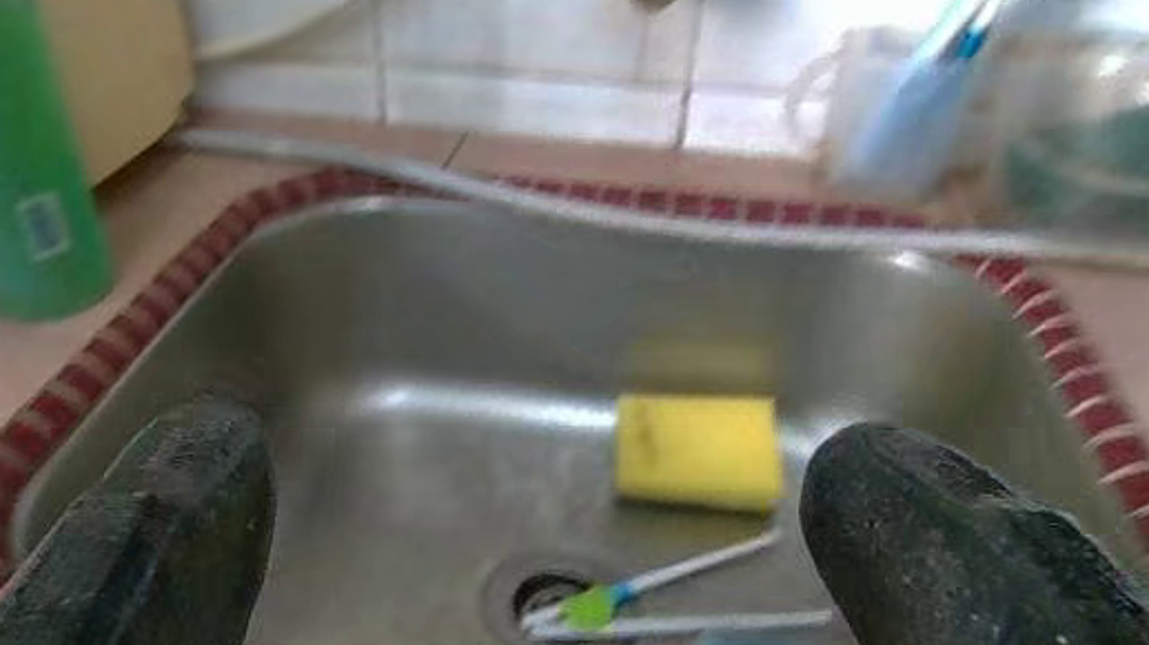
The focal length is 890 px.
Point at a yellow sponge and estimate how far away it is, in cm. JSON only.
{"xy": [686, 448], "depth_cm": 52.5}
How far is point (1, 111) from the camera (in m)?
0.345
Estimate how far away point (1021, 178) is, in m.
0.420
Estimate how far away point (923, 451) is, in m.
0.088
